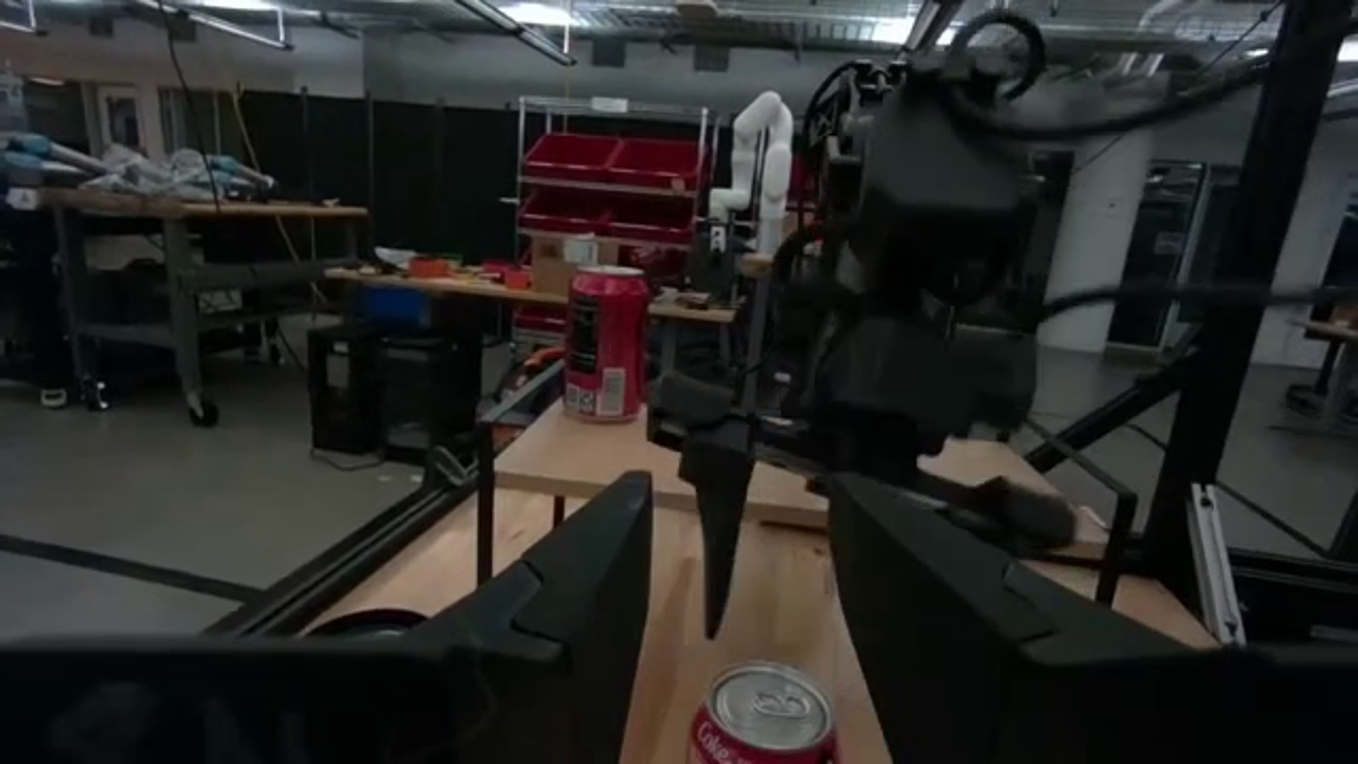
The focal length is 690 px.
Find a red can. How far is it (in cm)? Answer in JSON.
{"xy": [610, 293], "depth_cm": 54.0}
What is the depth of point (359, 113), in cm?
452.8
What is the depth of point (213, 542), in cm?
219.2
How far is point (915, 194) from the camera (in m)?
0.249
